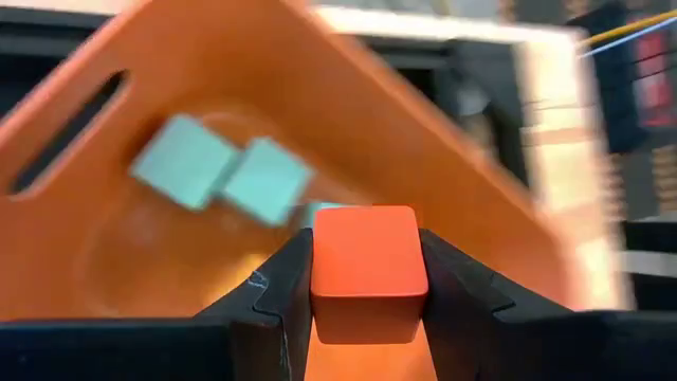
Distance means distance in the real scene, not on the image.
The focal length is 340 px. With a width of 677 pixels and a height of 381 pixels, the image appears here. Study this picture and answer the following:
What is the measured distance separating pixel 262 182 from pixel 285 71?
49 millimetres

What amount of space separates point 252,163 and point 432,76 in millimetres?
140

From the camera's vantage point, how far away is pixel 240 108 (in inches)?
6.93

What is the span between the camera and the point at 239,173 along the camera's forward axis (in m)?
0.145

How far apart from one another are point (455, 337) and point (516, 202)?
0.332ft

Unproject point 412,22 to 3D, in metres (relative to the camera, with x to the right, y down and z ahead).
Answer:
(0.050, -0.112, 0.230)

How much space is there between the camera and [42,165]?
0.150m

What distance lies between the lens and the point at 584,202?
0.951 feet

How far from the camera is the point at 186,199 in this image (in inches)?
5.32

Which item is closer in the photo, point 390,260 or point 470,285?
point 470,285

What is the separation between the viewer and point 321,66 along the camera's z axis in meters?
0.140

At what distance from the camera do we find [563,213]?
0.911 feet

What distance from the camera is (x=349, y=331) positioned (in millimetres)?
97

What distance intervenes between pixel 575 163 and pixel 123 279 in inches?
13.18

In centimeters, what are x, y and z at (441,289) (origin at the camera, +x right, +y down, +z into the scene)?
(2.5, 2.4, 8.3)

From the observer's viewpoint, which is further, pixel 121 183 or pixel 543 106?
pixel 543 106

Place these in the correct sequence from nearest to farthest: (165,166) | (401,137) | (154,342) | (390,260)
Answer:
(154,342), (390,260), (165,166), (401,137)
